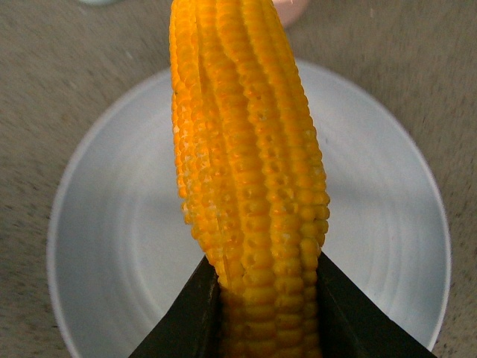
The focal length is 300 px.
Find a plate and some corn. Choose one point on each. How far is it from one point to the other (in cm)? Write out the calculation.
Plate: pixel (123, 253), depth ≈ 17.3 cm
Corn: pixel (250, 173), depth ≈ 7.8 cm
Gap across the image ≈ 8.4 cm
Depth gap = 17.3 - 7.8 = 9.5 cm
Total distance = √(gap across the image² + depth gap²) = √(8.4² + 9.5²) = 12.7 cm
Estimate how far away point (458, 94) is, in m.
0.220
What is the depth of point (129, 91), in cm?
21.3
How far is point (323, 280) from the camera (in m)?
0.077
